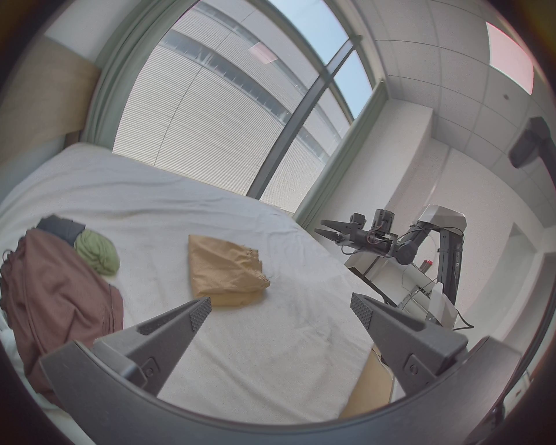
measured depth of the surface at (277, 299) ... 18.4 in.
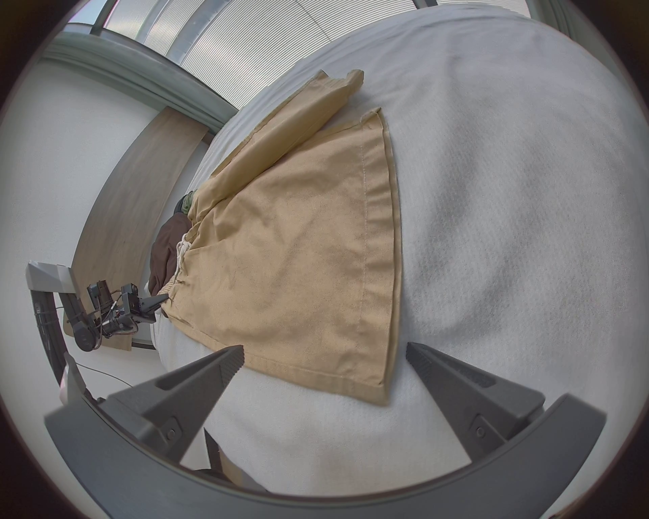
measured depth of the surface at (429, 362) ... 2.5 in.
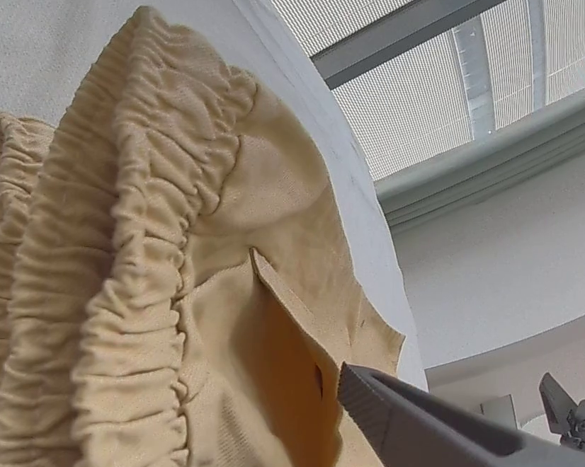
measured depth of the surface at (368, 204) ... 36.2 in.
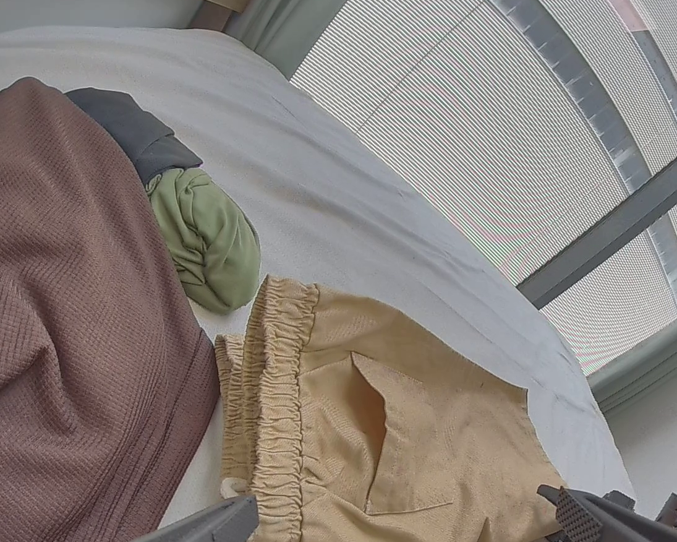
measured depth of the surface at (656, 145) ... 37.9 in.
